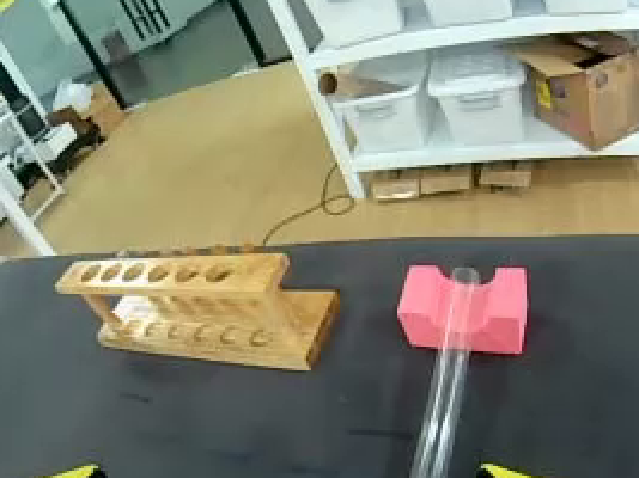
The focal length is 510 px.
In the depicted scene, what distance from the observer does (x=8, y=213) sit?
1744mm

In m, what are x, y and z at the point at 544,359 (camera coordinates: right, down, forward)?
(0.146, 0.075, 0.298)

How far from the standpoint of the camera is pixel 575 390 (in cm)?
27.2

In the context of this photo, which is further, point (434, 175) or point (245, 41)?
point (245, 41)

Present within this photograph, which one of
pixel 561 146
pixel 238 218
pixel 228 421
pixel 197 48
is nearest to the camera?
pixel 228 421

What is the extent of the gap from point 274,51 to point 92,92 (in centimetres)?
167.0

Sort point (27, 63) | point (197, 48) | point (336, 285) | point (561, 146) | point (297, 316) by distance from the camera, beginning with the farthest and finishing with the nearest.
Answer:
point (27, 63), point (197, 48), point (561, 146), point (336, 285), point (297, 316)

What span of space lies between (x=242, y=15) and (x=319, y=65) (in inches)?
88.32

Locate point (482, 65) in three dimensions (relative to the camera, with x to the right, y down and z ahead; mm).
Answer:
(516, -564, 1498)

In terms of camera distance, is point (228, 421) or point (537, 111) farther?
point (537, 111)

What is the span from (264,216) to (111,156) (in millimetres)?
1999

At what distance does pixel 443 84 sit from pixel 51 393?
1.387 metres

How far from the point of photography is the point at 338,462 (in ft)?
0.961

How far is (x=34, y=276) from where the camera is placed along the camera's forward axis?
66.0cm

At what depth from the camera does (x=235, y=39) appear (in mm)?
3603

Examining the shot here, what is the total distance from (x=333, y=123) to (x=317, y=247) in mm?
1306

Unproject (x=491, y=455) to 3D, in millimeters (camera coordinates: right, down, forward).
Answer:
(101, 123, 261)

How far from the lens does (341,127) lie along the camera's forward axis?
1.739 meters

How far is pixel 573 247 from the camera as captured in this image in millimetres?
360

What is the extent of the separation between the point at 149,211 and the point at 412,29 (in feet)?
5.551

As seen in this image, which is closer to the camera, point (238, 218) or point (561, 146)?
point (561, 146)

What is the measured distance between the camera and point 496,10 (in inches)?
49.05

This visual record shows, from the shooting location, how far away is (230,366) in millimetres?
388
